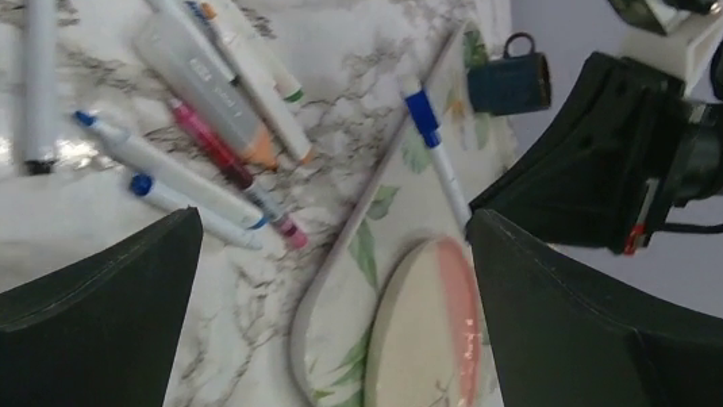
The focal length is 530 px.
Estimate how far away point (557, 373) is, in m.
0.089
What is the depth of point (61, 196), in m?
0.196
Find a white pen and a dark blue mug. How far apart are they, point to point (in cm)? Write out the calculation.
White pen: pixel (39, 27), depth ≈ 18.6 cm
Dark blue mug: pixel (508, 85), depth ≈ 56.4 cm
Gap across the image ≈ 27.5 cm
Depth gap = 56.4 − 18.6 = 37.8 cm
Total distance = √(gap across the image² + depth gap²) = √(27.5² + 37.8²) = 46.7 cm
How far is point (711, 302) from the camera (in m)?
0.685
